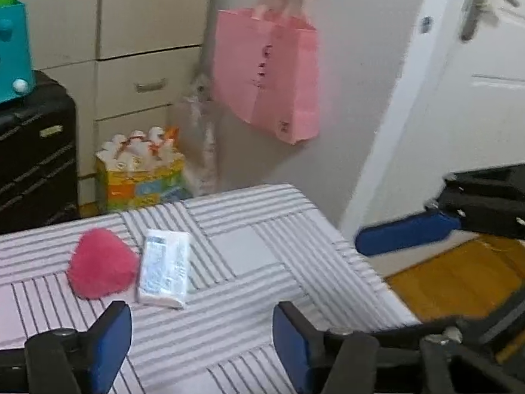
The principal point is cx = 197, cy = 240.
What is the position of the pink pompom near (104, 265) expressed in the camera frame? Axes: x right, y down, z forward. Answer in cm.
(-7.6, 4.7, 36.0)
